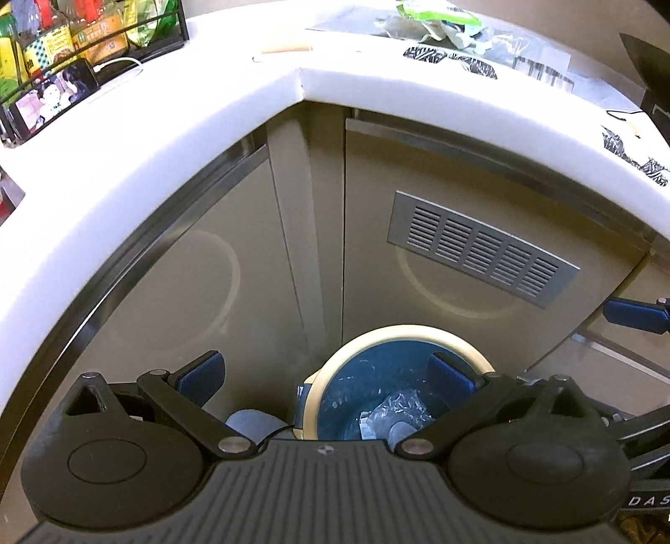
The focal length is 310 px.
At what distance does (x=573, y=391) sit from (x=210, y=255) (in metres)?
0.273

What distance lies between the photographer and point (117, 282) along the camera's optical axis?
17.8 centimetres

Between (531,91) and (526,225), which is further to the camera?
(526,225)

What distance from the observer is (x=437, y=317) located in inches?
18.48

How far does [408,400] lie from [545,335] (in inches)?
12.07

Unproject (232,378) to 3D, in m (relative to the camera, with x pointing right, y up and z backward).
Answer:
(-0.130, -0.128, -0.386)

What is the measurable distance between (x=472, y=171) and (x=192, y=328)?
306 mm

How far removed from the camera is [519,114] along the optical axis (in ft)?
0.601

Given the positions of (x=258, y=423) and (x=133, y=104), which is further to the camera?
(x=258, y=423)

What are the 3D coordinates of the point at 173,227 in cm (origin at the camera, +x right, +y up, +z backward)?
(-11.7, 4.0, -21.0)

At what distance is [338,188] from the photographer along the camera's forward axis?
0.371 m

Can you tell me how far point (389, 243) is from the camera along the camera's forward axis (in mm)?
401

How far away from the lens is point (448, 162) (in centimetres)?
27.2

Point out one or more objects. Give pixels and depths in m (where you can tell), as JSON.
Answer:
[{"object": "trash bin", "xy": [402, 335], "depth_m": 0.460}, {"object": "crumpled clear plastic wrapper", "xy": [397, 414]}]

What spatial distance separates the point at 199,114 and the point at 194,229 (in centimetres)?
9.2

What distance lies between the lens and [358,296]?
1.754ft

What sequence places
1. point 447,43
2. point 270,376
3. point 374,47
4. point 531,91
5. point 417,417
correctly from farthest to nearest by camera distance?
point 417,417
point 270,376
point 447,43
point 374,47
point 531,91

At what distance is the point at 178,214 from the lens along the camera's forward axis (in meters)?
0.211
